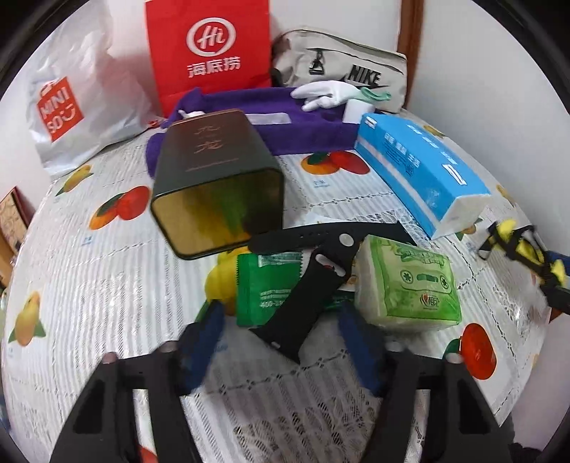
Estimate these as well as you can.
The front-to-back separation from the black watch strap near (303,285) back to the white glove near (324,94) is 17.5 centimeters.
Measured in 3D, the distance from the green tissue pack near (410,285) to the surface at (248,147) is 12.7 centimeters.
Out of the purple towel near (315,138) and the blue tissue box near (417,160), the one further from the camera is the purple towel.
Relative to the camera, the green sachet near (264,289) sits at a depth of 13.3 centimeters.
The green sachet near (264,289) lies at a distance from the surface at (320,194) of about 11.0 centimeters.
